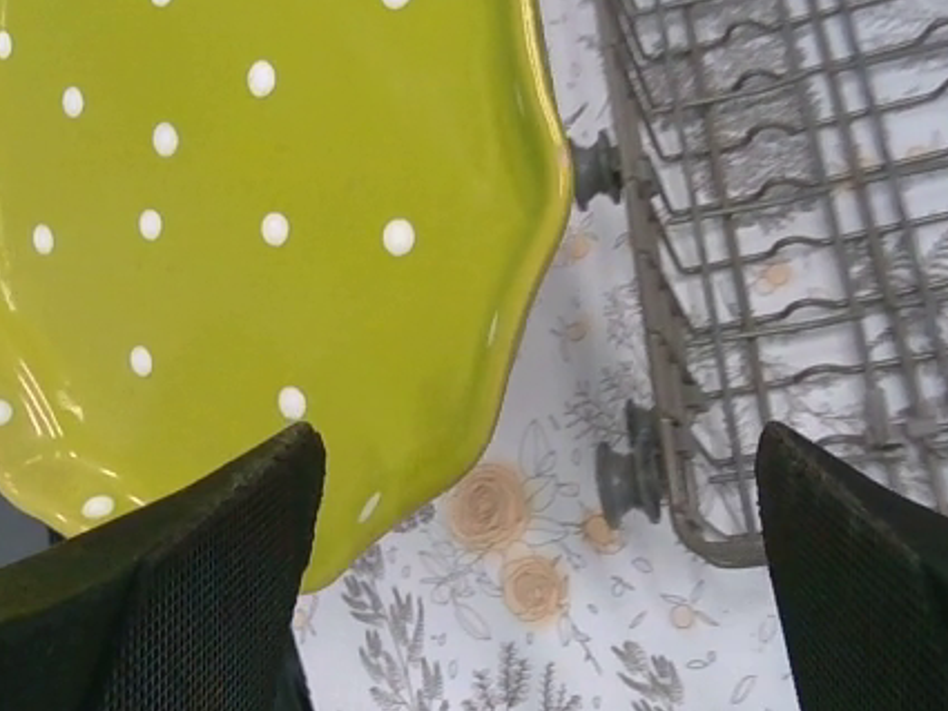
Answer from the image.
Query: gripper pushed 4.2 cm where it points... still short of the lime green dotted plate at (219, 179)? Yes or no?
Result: yes
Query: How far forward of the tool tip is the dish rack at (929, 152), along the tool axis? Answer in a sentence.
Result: The fingertips would draw even with the dish rack at (929, 152) after a forward move of 0.216 m.
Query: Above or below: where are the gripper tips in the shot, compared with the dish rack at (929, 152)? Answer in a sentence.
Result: In the shot, the gripper tips are below the dish rack at (929, 152).
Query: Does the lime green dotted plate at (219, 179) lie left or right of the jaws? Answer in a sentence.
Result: To line up with the lime green dotted plate at (219, 179), the gripper must shift left.
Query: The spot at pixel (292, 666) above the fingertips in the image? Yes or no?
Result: No.
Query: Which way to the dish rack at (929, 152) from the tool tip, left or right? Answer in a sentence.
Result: In the photo, the dish rack at (929, 152) is found to the right of the gripper.
